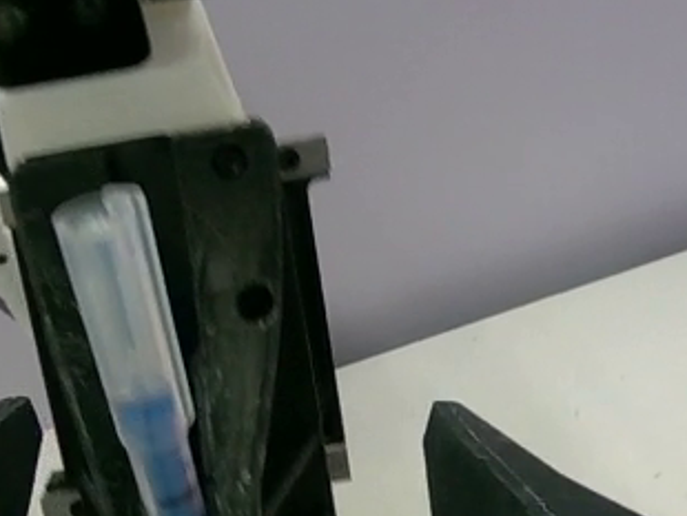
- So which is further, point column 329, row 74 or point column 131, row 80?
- Point column 329, row 74
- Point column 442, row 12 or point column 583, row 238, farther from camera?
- Point column 583, row 238
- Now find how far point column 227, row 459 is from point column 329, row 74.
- About 64 cm
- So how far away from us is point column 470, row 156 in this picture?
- About 83 cm
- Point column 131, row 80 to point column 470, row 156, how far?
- About 65 cm
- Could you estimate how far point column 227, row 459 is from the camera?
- About 16 cm
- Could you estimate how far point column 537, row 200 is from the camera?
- About 87 cm
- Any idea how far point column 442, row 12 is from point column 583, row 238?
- About 28 cm
